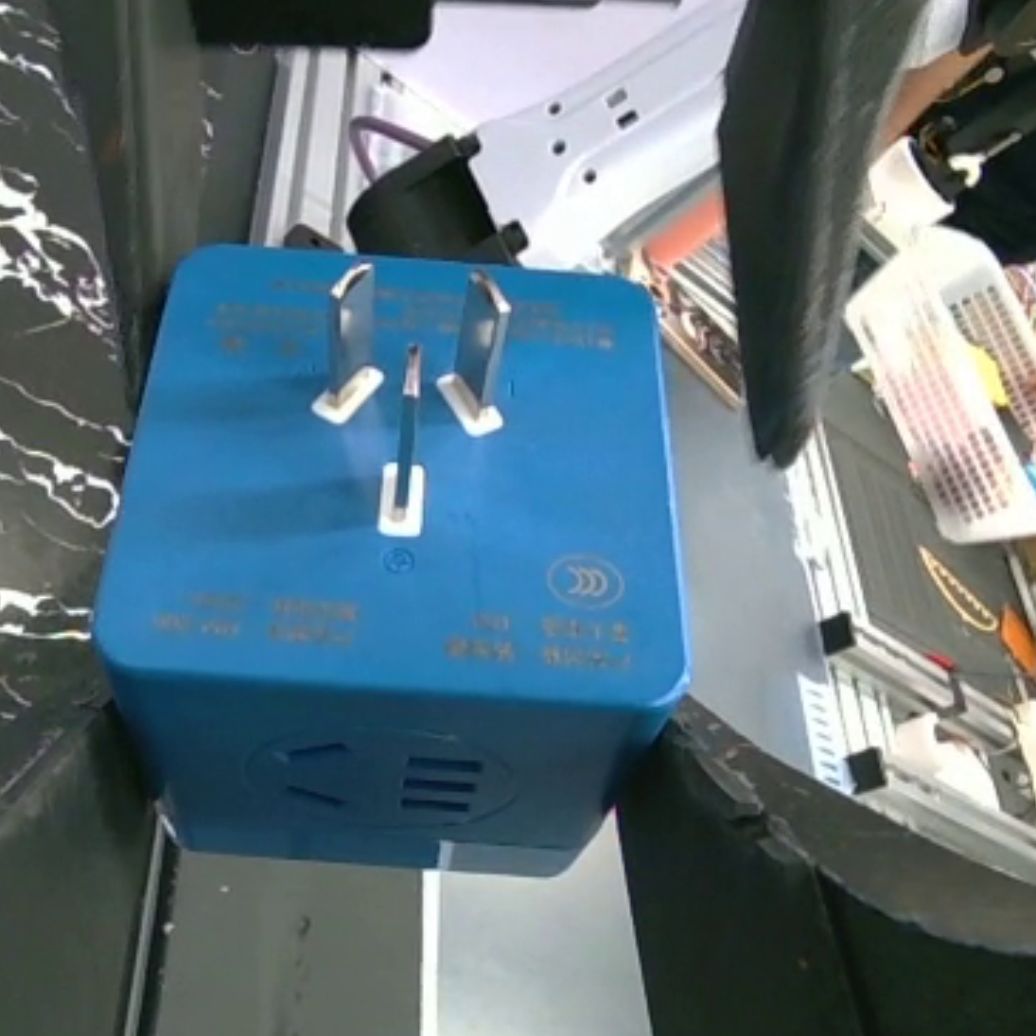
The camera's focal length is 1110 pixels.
the blue cube-shaped plug @ 393,617 range from camera	10.9 cm
the blue cube-shaped plug @ 393,617 physical width	5.8 cm
